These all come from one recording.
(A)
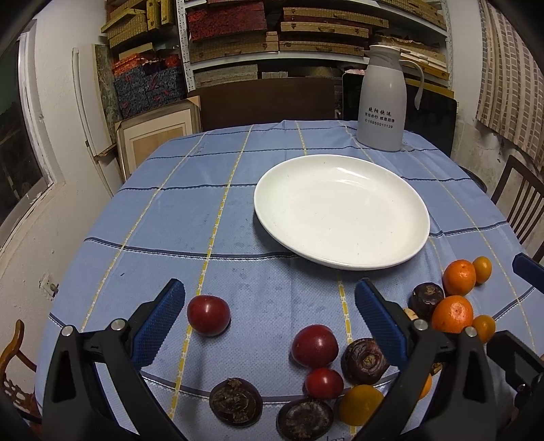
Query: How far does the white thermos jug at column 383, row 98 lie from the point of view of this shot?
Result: 15.6 in
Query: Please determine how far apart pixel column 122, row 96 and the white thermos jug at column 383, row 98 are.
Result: 62.7 in
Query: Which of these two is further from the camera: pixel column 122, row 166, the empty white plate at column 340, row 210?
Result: Pixel column 122, row 166
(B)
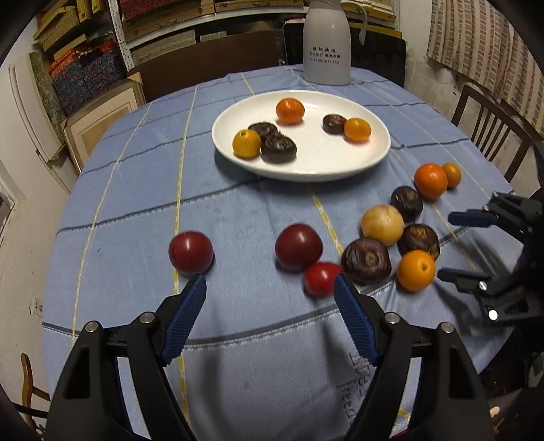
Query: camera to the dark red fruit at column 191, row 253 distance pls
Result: 6.3 in
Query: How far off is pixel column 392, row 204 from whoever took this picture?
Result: 7.8 in
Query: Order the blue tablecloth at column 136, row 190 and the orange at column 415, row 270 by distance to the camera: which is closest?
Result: The orange
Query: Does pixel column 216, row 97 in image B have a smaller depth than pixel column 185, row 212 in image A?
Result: No
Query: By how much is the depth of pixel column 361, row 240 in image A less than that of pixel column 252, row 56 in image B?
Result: 27.2 in
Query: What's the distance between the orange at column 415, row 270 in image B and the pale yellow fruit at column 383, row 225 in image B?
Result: 2.0 in
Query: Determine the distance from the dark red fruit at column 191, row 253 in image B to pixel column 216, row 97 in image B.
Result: 18.1 in
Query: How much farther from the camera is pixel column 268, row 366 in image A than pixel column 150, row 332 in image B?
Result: 3.5 in
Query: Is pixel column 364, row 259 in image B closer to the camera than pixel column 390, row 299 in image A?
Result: Yes
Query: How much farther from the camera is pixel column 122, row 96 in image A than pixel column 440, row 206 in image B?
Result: 32.2 in
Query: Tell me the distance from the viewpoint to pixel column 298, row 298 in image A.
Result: 8.0 in
